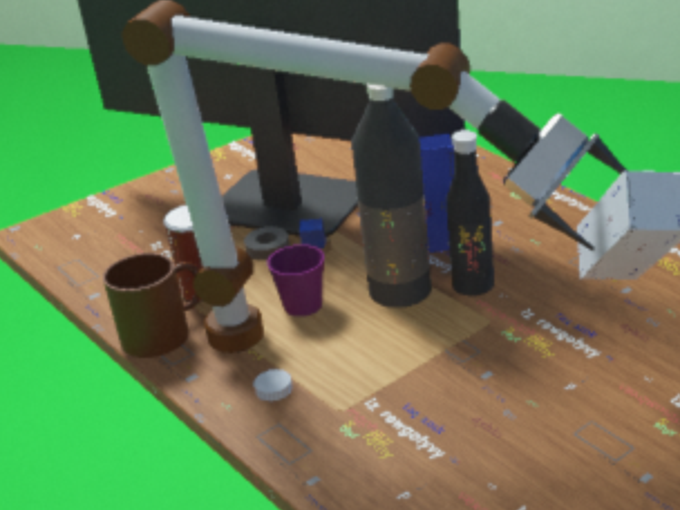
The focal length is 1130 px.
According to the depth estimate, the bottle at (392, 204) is 5 feet from the camera.
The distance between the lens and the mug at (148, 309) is 5 feet.
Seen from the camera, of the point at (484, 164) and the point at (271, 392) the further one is the point at (484, 164).
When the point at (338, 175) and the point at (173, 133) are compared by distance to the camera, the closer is the point at (173, 133).
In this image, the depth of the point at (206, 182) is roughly 5 feet.
